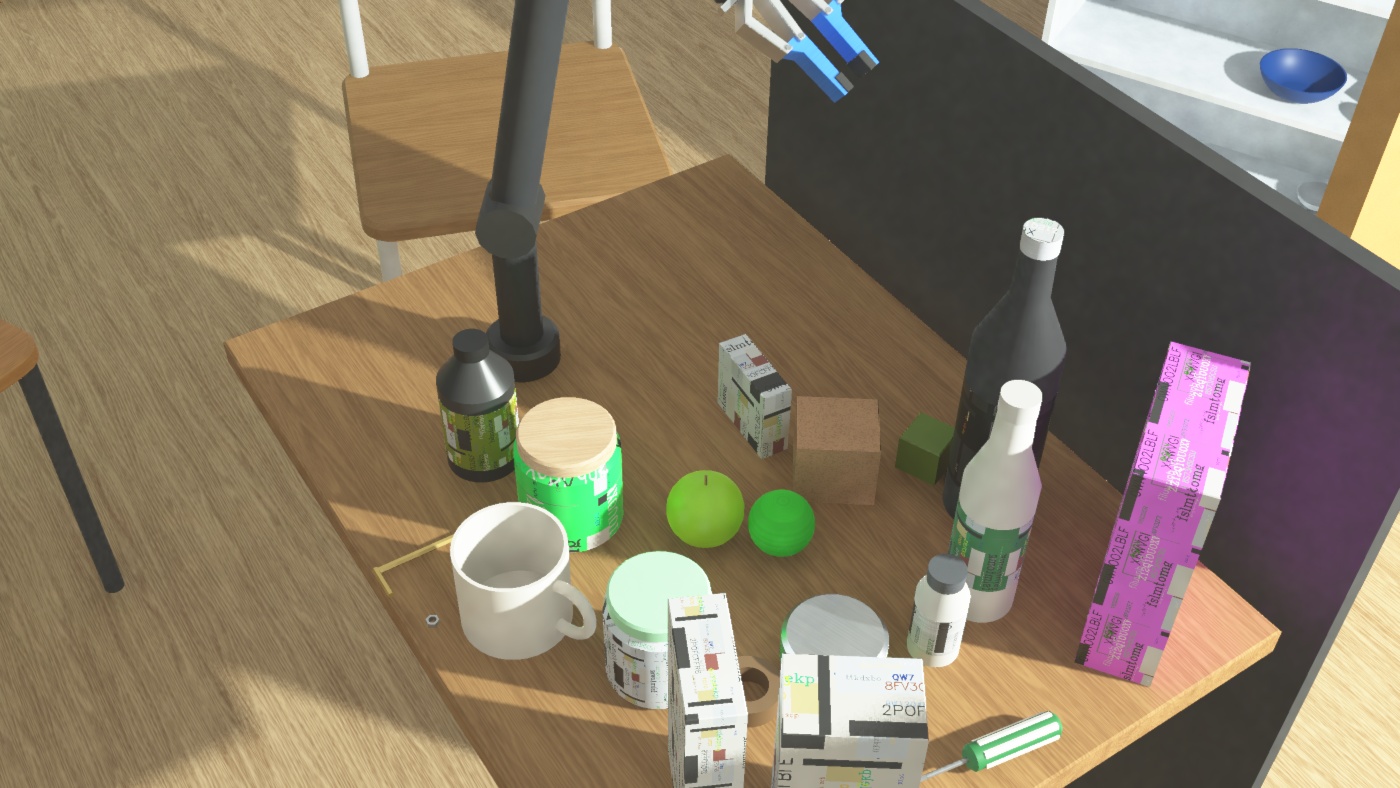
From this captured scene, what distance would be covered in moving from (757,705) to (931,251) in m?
0.59

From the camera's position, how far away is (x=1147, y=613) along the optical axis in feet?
3.71

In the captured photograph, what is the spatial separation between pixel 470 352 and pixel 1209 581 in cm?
65.1

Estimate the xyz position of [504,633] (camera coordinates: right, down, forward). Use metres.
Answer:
(-0.153, 0.188, 1.172)

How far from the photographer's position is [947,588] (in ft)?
3.73

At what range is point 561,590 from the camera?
1.15 metres

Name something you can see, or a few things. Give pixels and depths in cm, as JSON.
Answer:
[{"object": "bottle", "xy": [939, 612], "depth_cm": 114.9}]

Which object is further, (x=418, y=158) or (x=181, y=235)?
(x=181, y=235)

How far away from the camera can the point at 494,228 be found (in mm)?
1306

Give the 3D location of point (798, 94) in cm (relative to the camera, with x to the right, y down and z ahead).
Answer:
(10.9, -33.1, 165.3)

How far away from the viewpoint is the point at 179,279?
8.703 ft

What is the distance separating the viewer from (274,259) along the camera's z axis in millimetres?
2697

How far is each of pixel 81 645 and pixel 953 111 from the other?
1.42 m

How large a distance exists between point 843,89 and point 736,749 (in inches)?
21.08

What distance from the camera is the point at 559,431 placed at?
1230mm

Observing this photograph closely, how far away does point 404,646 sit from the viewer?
2.08 m

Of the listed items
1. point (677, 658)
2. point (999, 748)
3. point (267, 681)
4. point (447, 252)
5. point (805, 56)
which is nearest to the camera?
point (677, 658)

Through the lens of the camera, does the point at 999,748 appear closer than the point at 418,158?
Yes
